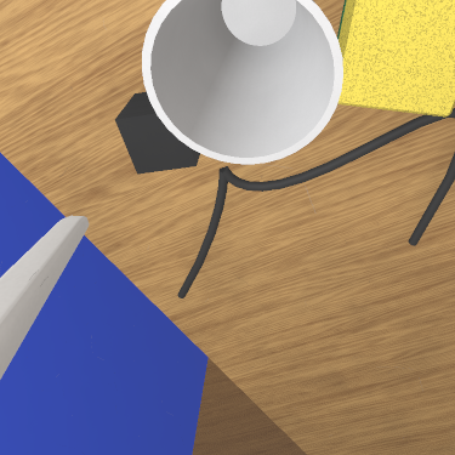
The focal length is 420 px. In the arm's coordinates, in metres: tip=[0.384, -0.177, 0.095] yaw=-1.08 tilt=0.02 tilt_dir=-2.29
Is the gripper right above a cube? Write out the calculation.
Cube: at (152, 138)
Where the gripper would land: (283, 28)
Offset right in the picture ≈ -0.077 m
Offset up in the picture ≈ -0.054 m
Picture right, in the arm's axes = (cos(yaw), sin(yaw)) = (cos(-1.08), sin(-1.08)) = (0.471, -0.882)
Picture up, in the arm's axes = (-sin(yaw), cos(yaw)) = (0.882, 0.471)
Move = offset right × picture right + offset up × picture up = -0.077 × (0.471, -0.882) + (-0.054) × (0.882, 0.471) = (-0.084, 0.042) m
Target = tip + move = (0.384, -0.177) + (-0.084, 0.042) = (0.300, -0.135) m
Length of the move = √((-0.084)² + 0.042²) = 0.094 m
Lined up (within 0.02 m)? 0.094 ≥ 0.02, so no
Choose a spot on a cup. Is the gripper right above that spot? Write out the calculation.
Cup: at (243, 64)
Where the gripper would land: (283, 28)
Offset right in the picture ≈ -0.022 m
Offset up in the picture ≈ -0.011 m
Picture right, in the arm's axes = (cos(yaw), sin(yaw)) = (cos(-1.08), sin(-1.08)) = (0.471, -0.882)
Picture up, in the arm's axes = (-sin(yaw), cos(yaw)) = (0.882, 0.471)
Move = offset right × picture right + offset up × picture up = -0.022 × (0.471, -0.882) + (-0.011) × (0.882, 0.471) = (-0.020, 0.014) m
Target = tip + move = (0.384, -0.177) + (-0.020, 0.014) = (0.364, -0.163) m
Length of the move = √((-0.020)² + 0.014²) = 0.024 m
Lined up (within 0.02 m)? 0.024 ≥ 0.02, so no
